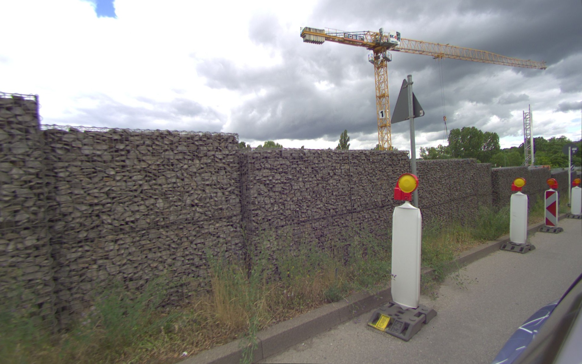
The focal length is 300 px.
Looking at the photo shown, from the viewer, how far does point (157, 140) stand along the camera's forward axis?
3.27m

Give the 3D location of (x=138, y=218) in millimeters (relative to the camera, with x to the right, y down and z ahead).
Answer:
(-1524, 397, 3085)

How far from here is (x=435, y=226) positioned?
6376mm

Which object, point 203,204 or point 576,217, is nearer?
point 203,204

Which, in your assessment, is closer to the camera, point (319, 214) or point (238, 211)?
point (238, 211)

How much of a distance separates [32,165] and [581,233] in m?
11.9

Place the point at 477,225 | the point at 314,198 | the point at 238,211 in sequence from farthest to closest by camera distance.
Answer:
the point at 477,225, the point at 314,198, the point at 238,211

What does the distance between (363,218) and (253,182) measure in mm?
2322

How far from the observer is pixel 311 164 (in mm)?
4506

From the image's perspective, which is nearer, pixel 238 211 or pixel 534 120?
pixel 238 211

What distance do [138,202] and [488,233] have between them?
748 centimetres

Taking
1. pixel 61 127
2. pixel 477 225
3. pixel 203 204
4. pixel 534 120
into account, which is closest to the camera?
pixel 61 127

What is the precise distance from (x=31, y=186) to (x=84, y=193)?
16.2 inches

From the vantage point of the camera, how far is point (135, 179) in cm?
310

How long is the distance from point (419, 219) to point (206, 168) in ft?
15.8

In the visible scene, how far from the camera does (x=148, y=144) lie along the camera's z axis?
3.22 m

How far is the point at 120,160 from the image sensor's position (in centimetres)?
303

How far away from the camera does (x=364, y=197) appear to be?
5264 millimetres

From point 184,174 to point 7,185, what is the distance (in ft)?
4.93

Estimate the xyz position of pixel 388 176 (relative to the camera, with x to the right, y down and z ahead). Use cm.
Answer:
(194, -4, 577)

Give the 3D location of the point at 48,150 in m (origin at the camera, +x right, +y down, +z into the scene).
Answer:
(-2.09, -0.24, 2.65)

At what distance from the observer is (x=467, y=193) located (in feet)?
26.9

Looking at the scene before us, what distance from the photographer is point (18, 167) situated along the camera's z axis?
2346 mm
